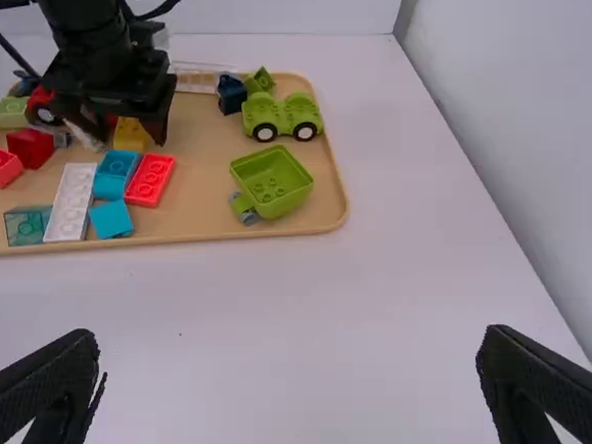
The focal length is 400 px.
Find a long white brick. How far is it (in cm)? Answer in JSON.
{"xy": [71, 202], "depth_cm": 38.7}
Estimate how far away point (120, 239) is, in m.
0.368
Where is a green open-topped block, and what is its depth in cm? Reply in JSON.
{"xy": [272, 181], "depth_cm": 41.3}
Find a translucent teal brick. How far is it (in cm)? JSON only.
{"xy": [28, 225], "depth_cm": 36.7}
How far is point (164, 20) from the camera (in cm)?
61.2
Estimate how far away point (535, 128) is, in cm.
42.6
